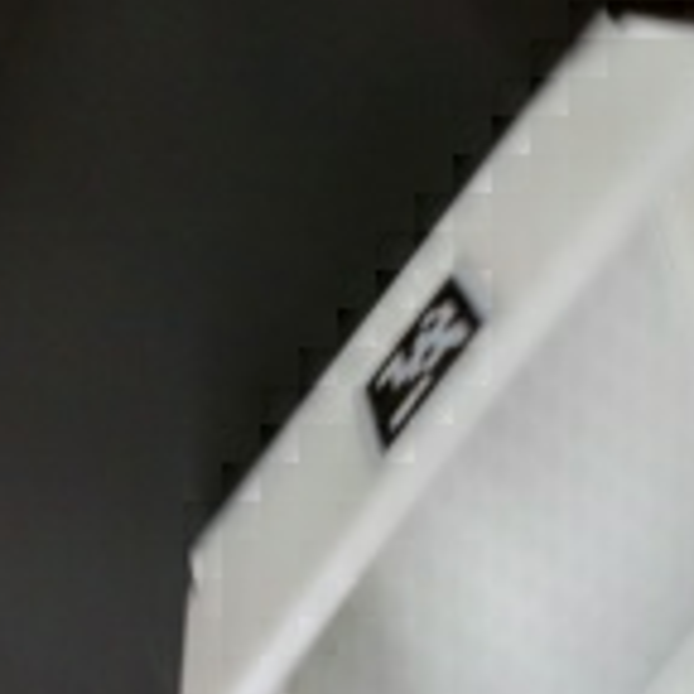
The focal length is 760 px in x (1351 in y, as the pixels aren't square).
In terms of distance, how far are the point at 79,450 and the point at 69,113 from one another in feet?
0.122

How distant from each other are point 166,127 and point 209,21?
1.4cm

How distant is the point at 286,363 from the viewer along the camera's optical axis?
15.4cm

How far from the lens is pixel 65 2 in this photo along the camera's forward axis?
13.9 cm

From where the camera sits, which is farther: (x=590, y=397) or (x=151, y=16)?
(x=590, y=397)

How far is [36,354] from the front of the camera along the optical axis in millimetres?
147

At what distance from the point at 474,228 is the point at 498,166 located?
0.036 ft

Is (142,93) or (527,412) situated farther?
(527,412)

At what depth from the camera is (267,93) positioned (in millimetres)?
146

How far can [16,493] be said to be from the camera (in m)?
0.151

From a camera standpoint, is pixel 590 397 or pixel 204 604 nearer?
pixel 204 604

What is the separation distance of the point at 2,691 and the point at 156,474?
0.137 ft

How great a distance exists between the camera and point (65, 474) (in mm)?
152

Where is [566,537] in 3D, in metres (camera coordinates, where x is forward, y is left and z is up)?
(0.169, -0.049, -0.024)

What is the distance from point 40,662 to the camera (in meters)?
0.157

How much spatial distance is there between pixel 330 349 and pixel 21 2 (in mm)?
67

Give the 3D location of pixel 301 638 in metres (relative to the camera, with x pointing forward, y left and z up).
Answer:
(0.120, 0.007, -0.026)

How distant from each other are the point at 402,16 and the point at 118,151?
0.182ft

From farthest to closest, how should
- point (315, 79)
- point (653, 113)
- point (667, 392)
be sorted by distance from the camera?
1. point (667, 392)
2. point (315, 79)
3. point (653, 113)

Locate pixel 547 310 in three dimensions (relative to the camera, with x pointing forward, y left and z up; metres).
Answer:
(0.120, -0.031, 0.003)

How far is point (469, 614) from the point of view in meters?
0.169

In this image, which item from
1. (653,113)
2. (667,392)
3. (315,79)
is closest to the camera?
(653,113)

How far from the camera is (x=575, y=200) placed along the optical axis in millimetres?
127
